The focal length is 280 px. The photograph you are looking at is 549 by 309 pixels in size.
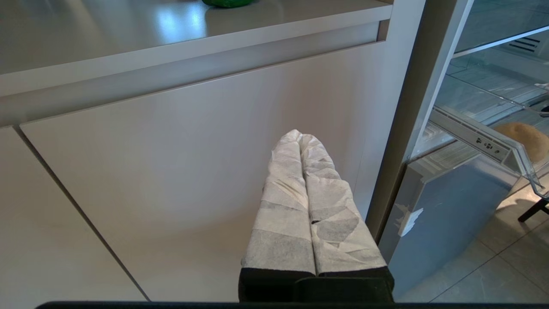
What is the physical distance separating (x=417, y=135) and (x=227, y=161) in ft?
1.611

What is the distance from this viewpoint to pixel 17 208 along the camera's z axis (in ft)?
0.905

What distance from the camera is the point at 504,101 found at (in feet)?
2.372

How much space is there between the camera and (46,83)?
0.793ft

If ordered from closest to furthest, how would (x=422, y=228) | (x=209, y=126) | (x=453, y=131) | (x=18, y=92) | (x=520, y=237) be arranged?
(x=18, y=92), (x=209, y=126), (x=453, y=131), (x=422, y=228), (x=520, y=237)

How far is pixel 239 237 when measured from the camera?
0.515 m

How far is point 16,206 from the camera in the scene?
274 mm

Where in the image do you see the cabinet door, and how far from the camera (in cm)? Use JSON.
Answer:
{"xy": [193, 163], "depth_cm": 36.4}

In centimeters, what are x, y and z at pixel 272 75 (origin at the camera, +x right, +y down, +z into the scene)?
(-0.4, -10.6, 35.8)

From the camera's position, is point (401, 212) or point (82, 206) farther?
point (401, 212)

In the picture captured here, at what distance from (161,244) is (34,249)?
0.485ft

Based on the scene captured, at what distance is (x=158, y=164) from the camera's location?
33.5 cm

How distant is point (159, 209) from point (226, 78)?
198 millimetres

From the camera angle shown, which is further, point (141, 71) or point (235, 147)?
point (235, 147)

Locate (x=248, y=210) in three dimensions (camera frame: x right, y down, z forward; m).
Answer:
(-0.046, 0.092, 0.484)

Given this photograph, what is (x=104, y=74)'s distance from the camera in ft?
0.853

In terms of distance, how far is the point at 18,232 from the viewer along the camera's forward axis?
290 millimetres

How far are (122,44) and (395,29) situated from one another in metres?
0.387
